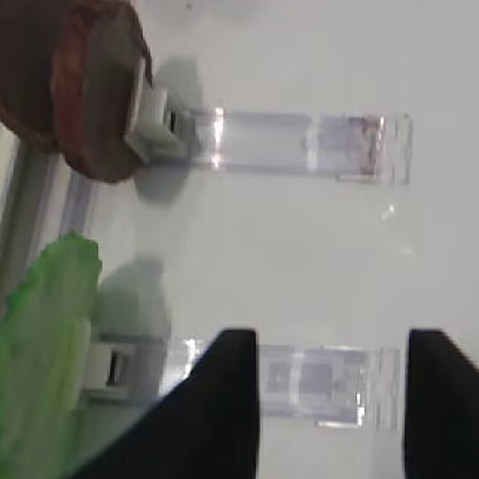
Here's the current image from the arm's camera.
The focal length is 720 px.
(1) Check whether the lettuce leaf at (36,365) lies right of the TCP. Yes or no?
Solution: No
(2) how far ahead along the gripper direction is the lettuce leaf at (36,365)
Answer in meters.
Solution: 0.137
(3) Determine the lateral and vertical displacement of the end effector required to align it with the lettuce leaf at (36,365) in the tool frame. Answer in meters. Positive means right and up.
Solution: -0.113, -0.085
